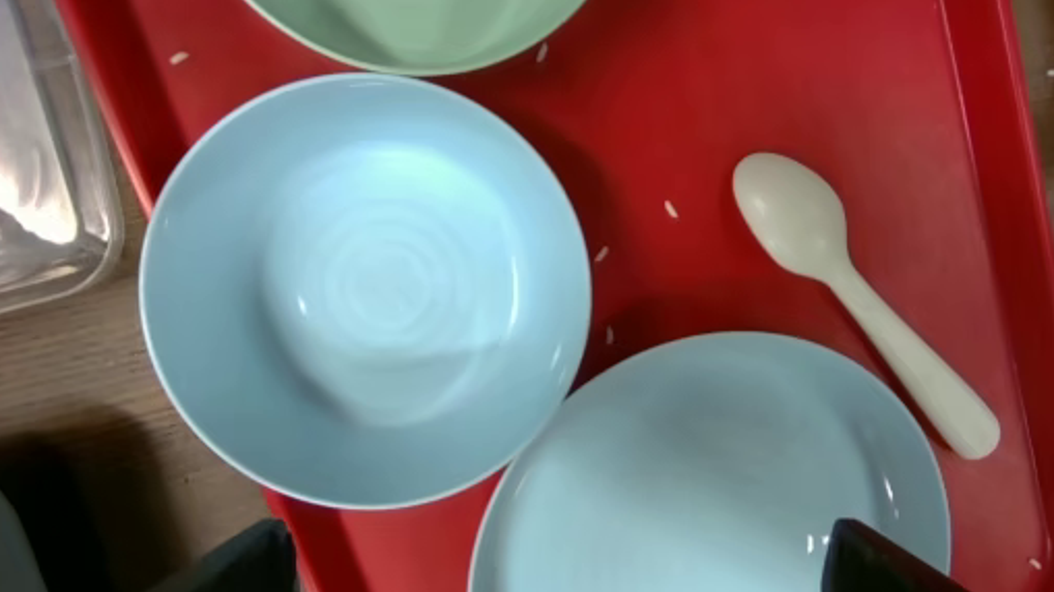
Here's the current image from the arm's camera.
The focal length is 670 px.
> If a hand at the photo's centre retreats from the red tray at (816, 52), does it go right or left?
left
> Which side of the bowl at (365, 259) would you tap to send it away from the middle of the picture, left or right?
right
